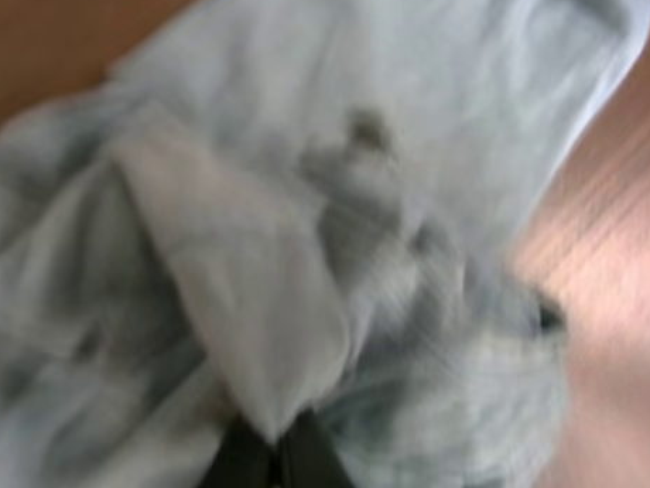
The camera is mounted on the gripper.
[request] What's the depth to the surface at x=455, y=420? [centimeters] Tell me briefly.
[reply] Measured from the camera, the surface at x=455, y=420 is 14.9 cm away.
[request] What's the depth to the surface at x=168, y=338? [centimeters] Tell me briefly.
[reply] Measured from the camera, the surface at x=168, y=338 is 14.6 cm away.
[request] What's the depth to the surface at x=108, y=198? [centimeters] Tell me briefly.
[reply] Measured from the camera, the surface at x=108, y=198 is 14.6 cm away.
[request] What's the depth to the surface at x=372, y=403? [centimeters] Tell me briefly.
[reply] Measured from the camera, the surface at x=372, y=403 is 14.2 cm away.
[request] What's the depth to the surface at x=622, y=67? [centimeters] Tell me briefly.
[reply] Measured from the camera, the surface at x=622, y=67 is 24.0 cm away.
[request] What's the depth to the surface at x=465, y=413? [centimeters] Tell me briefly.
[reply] Measured from the camera, the surface at x=465, y=413 is 15.1 cm away.
